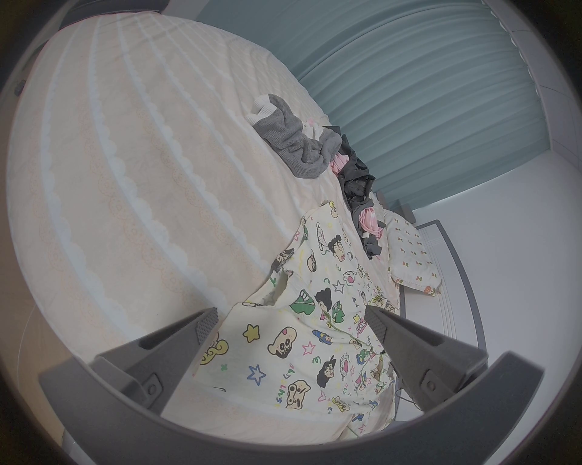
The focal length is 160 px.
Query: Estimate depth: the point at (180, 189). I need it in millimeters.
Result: approximately 154 millimeters
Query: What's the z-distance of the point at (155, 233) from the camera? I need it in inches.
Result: approximately 5 inches
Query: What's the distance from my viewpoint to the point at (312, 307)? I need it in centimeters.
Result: approximately 22 centimeters
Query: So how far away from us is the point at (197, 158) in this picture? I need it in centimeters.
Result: approximately 18 centimeters
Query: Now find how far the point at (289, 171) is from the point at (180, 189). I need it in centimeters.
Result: approximately 23 centimeters
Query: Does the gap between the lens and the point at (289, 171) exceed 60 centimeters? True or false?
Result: false
